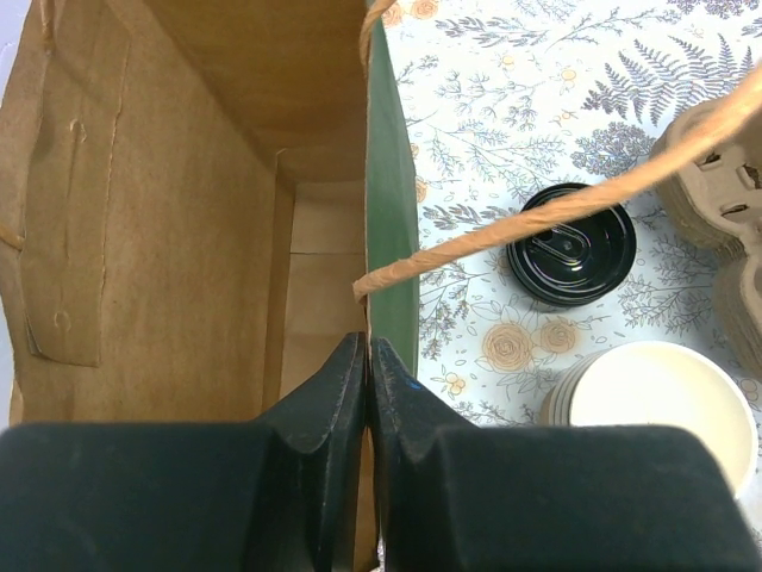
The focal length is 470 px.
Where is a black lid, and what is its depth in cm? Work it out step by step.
Position in the image: (573, 262)
Opposite edges: (522, 282), (634, 243)
Size in the image = √((634 − 522)² + (282 − 243)²) = 119 px
Actual size ≈ 8.6 cm
Distance from the camera = focal length × actual size ÷ size in the image = 470 × 8.6 ÷ 119 = 34.0 cm
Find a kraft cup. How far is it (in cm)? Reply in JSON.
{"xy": [638, 381], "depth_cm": 24.4}
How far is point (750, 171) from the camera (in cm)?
35.5
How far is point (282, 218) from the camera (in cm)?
37.1
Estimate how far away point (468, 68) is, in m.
0.446
